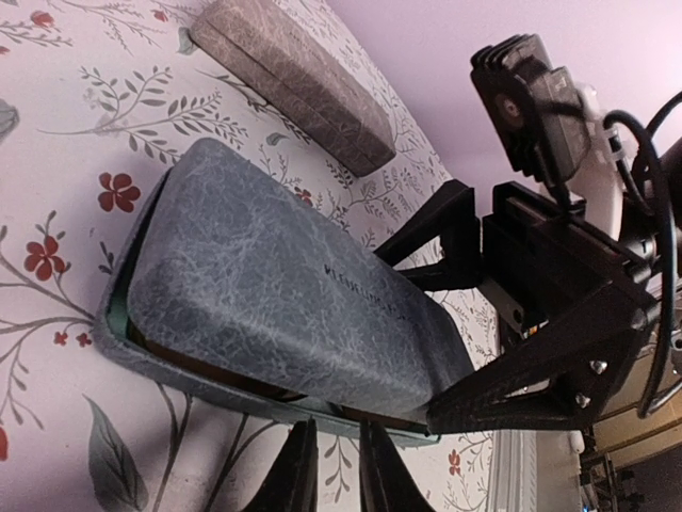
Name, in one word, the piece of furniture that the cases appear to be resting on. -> Table
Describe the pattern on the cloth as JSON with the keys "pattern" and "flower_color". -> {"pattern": "floral", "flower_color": "red"}
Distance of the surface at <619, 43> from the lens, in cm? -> Approximately 41.9 cm.
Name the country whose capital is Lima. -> Lima is the capital of Peru.
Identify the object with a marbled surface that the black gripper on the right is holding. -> It is the lid of a grey case.
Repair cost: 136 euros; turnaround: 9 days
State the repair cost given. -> 136 euros
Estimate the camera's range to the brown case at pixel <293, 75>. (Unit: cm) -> Approximately 19.5 cm.
